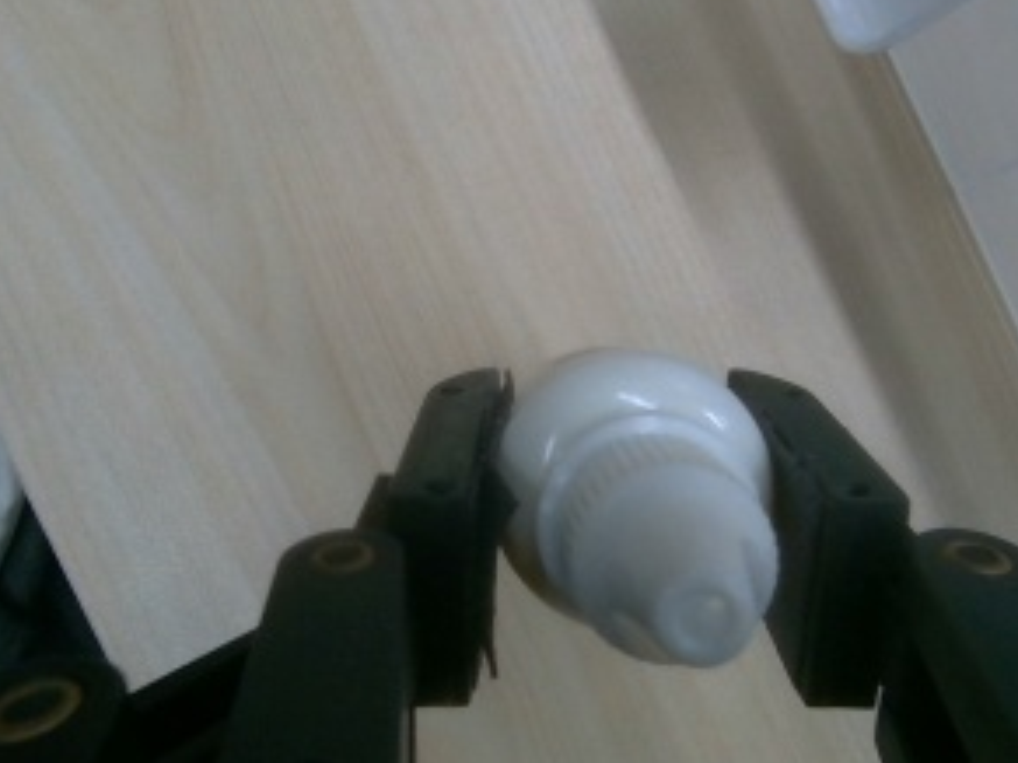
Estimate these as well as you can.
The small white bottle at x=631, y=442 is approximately 2.6 centimeters in width.
